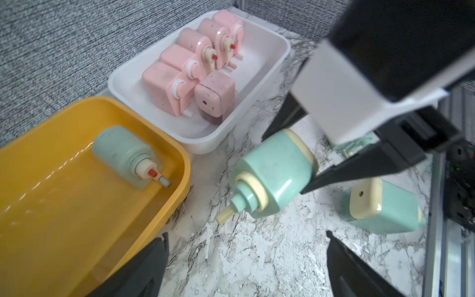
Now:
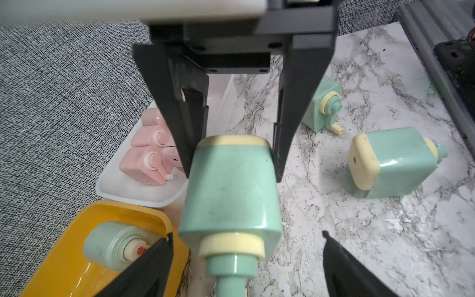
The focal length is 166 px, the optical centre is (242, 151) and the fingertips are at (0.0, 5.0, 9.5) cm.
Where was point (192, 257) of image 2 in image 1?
[189, 196]
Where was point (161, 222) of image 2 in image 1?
[177, 156]
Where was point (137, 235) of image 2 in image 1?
[150, 156]
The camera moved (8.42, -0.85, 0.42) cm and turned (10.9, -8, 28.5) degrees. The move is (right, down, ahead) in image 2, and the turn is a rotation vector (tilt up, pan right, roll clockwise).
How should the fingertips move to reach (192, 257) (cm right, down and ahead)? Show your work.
Match in image 1: (189, 196)
Lens distortion: small
Corrected for the turn = (189, 196) rotated by (-10.9, 8, -28.5) degrees = (247, 245)
Parallax in x = 247 − 192 = 55 px
Pixels from centre = 247 − 242 = 5 px
Depth = (focal length × move right − pixels from centre × move ahead) / parallax = (166 × 8.42 − 5 × 0.42) / 55 = (1397.72 − 2.1) / 55 = 1395.62 / 55 = 25.4 cm
Right of the camera ≈ -7.8 cm
Down from the camera ≈ 15.1 cm
From the fingertips = (right, down, depth) − fingertips = (-7.8, 15.1, 25.4) − (0.0, 5.0, 9.5) = (-7.8, 10.1, 15.9) cm
Would closing now pinch that exact spot? no
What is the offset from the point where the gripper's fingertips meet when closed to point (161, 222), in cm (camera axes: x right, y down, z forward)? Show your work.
Match in image 1: (177, 156)
Lens distortion: small
Corrected for the turn = (177, 156) rotated by (-10.9, 8, -28.5) degrees = (217, 211)
Parallax in x = 217 − 161 = 56 px
Pixels from centre = 217 − 242 = -25 px
Depth = (focal length × move right − pixels from centre × move ahead) / parallax = (166 × 8.42 − (-25) × 0.42) / 56 = (1397.72 − (-10.5)) / 56 = 1408.22 / 56 = 25.1 cm
Right of the camera ≈ -12.3 cm
Down from the camera ≈ 10.1 cm
From the fingertips = (right, down, depth) − fingertips = (-12.3, 10.1, 25.1) − (0.0, 5.0, 9.5) = (-12.3, 5.1, 15.6) cm
Would closing now pinch that exact spot? no
